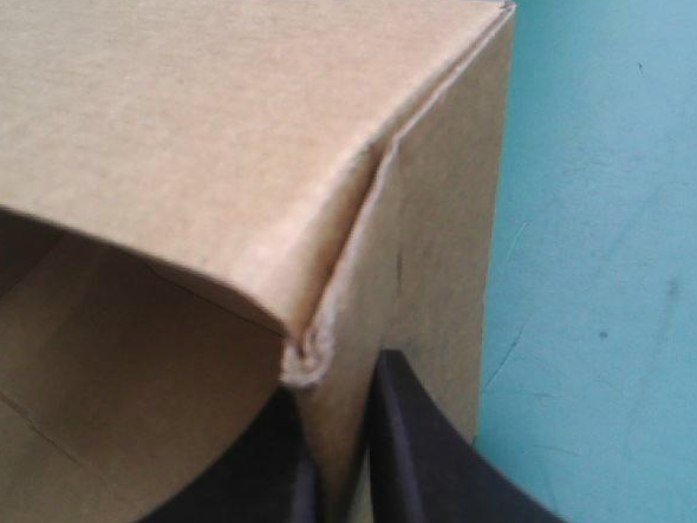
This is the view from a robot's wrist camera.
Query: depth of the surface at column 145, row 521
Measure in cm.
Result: 6.5 centimeters
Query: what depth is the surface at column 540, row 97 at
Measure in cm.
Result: 32.1 centimeters
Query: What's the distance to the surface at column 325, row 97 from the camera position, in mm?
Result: 101 millimeters
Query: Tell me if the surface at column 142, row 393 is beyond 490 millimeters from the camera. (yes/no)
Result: No
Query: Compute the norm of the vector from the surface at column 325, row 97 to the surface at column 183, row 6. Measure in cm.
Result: 5.5 centimeters
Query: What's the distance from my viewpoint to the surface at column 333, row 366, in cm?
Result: 8.3 centimeters
